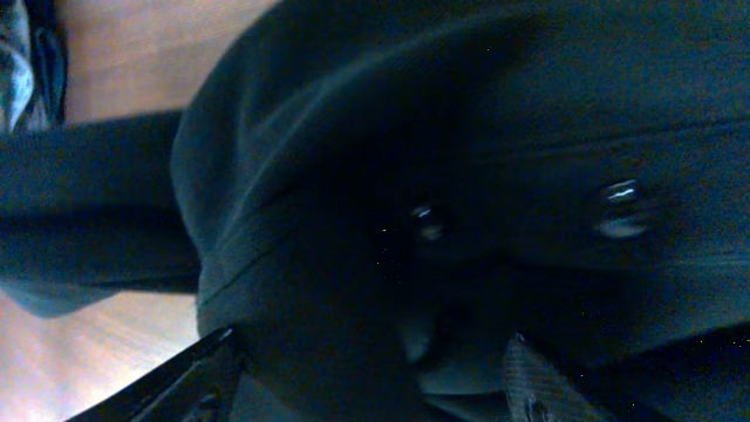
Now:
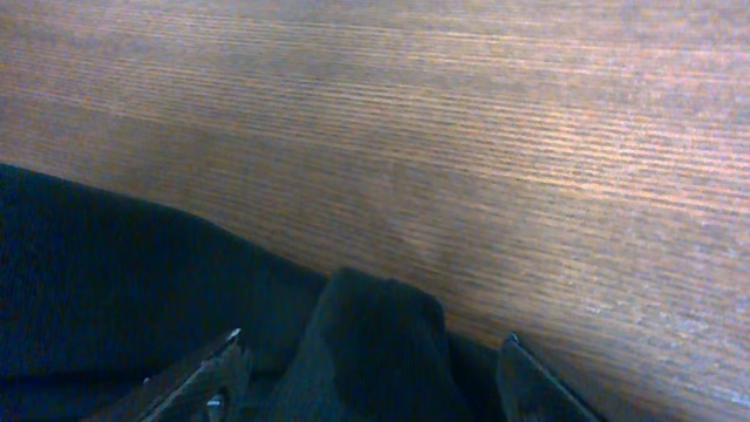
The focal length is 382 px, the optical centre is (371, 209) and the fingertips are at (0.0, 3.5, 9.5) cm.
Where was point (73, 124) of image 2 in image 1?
[148, 67]
